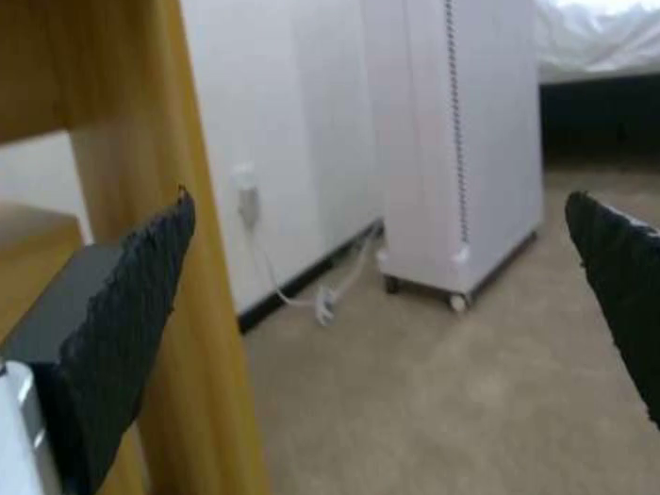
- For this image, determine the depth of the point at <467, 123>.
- ~106.4cm
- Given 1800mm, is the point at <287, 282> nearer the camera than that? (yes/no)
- Yes
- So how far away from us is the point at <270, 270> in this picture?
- ~136.6cm
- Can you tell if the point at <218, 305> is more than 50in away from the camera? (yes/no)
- No
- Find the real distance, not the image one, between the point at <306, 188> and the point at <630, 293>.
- ~136.0cm
